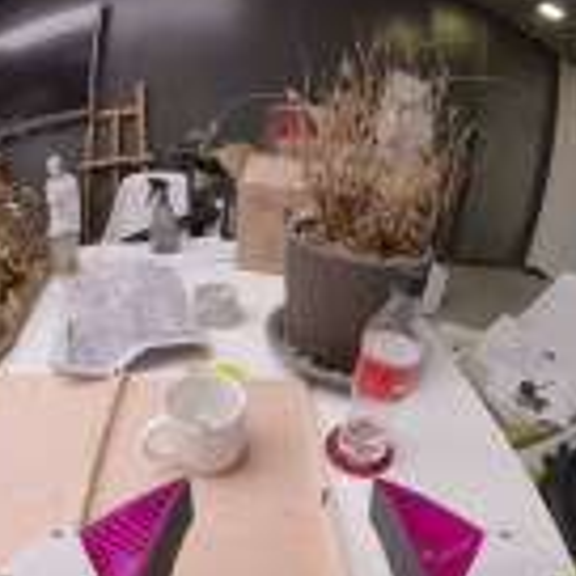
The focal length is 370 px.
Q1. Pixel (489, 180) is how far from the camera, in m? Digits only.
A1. 3.02

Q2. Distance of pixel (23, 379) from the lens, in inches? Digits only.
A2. 19

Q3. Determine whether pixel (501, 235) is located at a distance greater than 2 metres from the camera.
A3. Yep.

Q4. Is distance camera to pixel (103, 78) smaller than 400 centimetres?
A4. Yep.

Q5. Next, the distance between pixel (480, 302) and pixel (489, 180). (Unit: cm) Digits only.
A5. 125

